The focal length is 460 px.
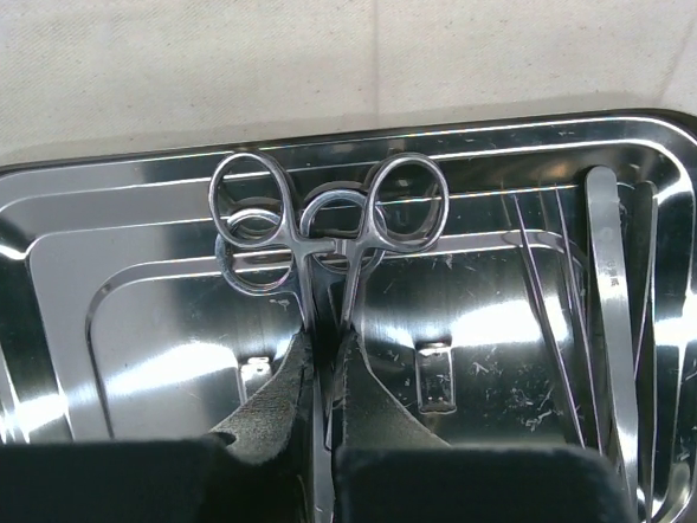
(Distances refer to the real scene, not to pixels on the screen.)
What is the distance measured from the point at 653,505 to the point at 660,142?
129 mm

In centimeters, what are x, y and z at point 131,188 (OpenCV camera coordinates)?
(-6.6, -2.2, 14.1)

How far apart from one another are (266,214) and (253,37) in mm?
50

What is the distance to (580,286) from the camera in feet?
0.475

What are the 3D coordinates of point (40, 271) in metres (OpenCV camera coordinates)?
(-0.099, 0.003, 0.149)

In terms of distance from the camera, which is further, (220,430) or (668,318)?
(668,318)

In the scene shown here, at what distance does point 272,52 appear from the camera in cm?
13.1

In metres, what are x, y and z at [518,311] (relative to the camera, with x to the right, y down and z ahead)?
(0.055, 0.016, 0.148)

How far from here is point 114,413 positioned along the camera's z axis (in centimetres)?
16.1

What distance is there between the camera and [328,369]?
0.115m

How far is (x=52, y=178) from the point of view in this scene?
13.9 centimetres

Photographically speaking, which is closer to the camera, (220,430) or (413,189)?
(220,430)

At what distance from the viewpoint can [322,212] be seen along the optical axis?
0.471ft

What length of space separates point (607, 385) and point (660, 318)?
0.028m

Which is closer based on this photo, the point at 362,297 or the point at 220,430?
the point at 220,430

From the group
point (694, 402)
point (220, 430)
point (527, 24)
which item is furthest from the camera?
point (694, 402)

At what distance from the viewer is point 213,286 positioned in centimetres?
14.9

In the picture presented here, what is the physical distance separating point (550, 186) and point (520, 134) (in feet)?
0.063

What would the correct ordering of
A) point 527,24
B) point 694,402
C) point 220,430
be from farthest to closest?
point 694,402 → point 527,24 → point 220,430

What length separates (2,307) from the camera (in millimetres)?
151

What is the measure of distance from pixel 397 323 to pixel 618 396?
0.078 metres

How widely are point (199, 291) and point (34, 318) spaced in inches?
2.22

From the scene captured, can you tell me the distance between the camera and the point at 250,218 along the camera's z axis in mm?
144
